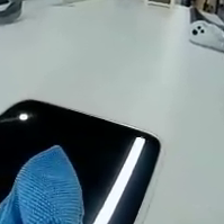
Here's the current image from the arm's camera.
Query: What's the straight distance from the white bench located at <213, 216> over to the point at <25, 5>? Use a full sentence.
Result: distance from the white bench located at <213, 216> to the point at <25, 5> is roughly 1.181 metres
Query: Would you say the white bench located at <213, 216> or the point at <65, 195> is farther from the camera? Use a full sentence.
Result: Checking the white bench located at <213, 216> against the point at <65, 195>, the farther from the camera turns out to be the white bench located at <213, 216>.
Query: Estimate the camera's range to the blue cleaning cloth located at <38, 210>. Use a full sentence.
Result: The camera is separated from the blue cleaning cloth located at <38, 210> by 0.104 metres.
